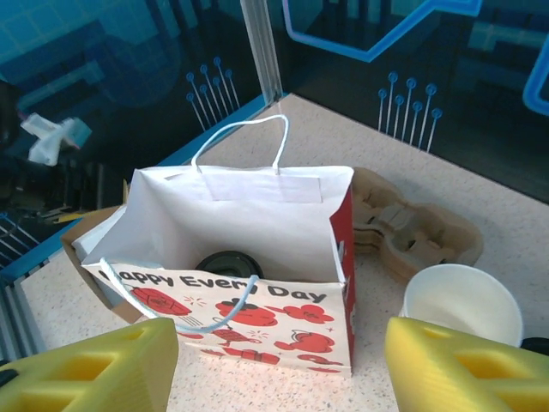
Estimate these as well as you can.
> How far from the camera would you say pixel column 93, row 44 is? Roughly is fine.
573 millimeters.
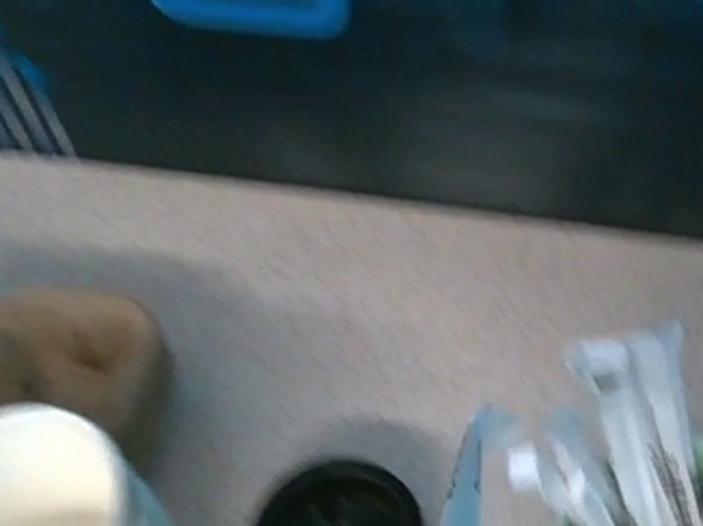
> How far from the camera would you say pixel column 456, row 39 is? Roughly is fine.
515 millimeters.
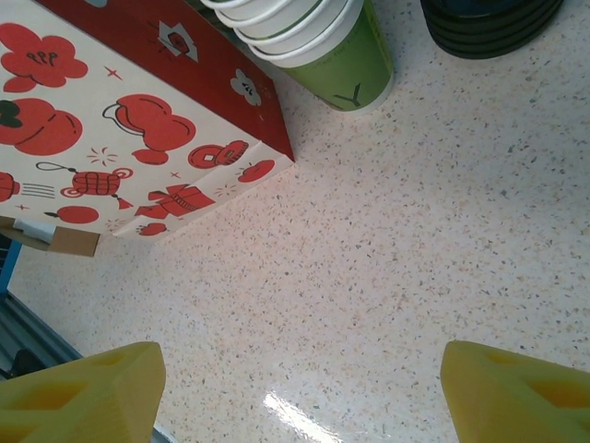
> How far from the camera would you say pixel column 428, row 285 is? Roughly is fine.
257 millimeters.
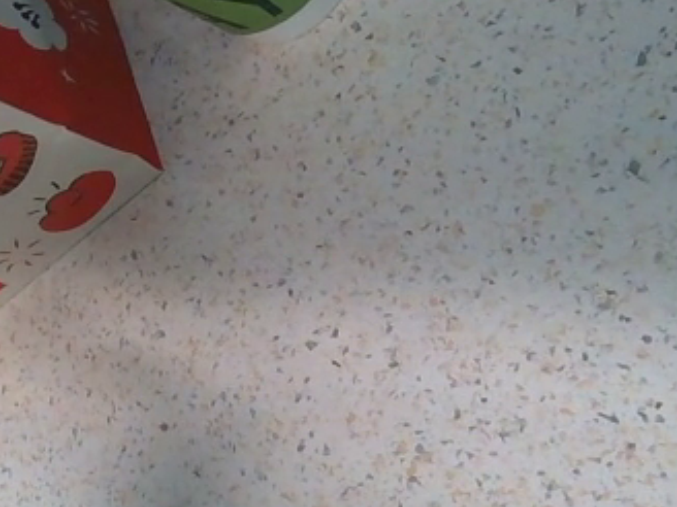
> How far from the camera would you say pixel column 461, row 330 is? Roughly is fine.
249 millimeters.
